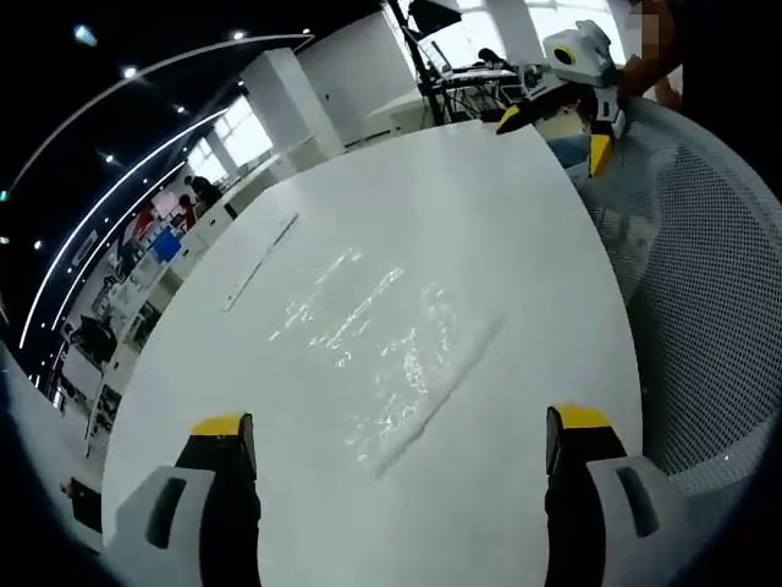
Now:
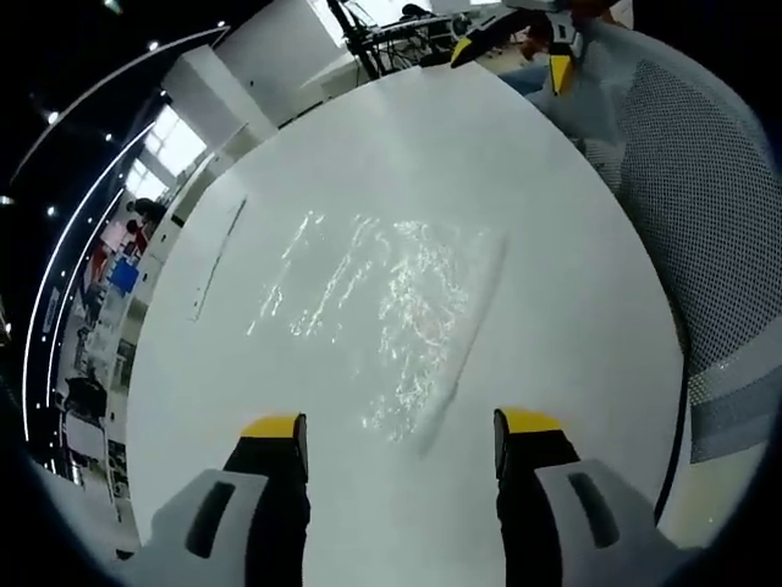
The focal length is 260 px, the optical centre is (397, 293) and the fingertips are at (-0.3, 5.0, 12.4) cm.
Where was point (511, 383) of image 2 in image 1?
[468, 439]
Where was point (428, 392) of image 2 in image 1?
[397, 428]
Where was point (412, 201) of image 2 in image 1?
[436, 261]
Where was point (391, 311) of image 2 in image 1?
[391, 353]
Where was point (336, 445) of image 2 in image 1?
[313, 453]
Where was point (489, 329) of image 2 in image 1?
[464, 389]
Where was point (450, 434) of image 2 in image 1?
[407, 467]
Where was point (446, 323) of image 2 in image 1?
[431, 375]
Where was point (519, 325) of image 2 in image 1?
[491, 392]
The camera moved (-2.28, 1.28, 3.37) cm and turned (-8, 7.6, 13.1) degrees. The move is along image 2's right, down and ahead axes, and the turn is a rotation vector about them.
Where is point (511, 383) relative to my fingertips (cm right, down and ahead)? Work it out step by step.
Same point in image 1: (468, 439)
Lens distortion: significant, but it mostly cancels in the depth
Without the rotation = (468, 439) rotated by (8, -7.6, -13.1) degrees = (453, 377)
Shift in x = 453 − 511 = -58 px
Pixels from centre = 453 − 397 = 56 px
Depth = (focal length × move right − pixels from centre × move ahead) / shift = (260 × (-2.28) − 56 × 3.37) / (-58) = (-592.8 − 188.72) / (-58) = -781.52 / (-58) = 13.5 cm
Right of the camera ≈ 6.7 cm
Down from the camera ≈ 5.3 cm
From the fingertips = (right, down, depth) − fingertips = (6.7, 5.3, 13.5) − (-0.3, 5.0, 12.4) = (7.0, 0.3, 1.1) cm
Is that point where the fingertips would close? no
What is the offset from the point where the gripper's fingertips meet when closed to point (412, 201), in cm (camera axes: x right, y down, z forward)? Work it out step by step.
Same point in image 1: (436, 261)
Lens distortion: small
Without the rotation = (436, 261) rotated by (8, -7.6, -13.1) degrees = (389, 220)
Shift in x = 389 − 412 = -23 px
Pixels from centre = 389 − 397 = -8 px
Depth = (focal length × move right − pixels from centre × move ahead) / shift = (260 × (-2.28) − (-8) × 3.37) / (-23) = (-592.8 − (-26.96)) / (-23) = -565.84 / (-23) = 24.6 cm
Right of the camera ≈ 1.5 cm
Down from the camera ≈ -9.1 cm
From the fingertips = (right, down, depth) − fingertips = (1.5, -9.1, 24.6) − (-0.3, 5.0, 12.4) = (1.8, -14.1, 12.2) cm
Is that point where the fingertips would close? no
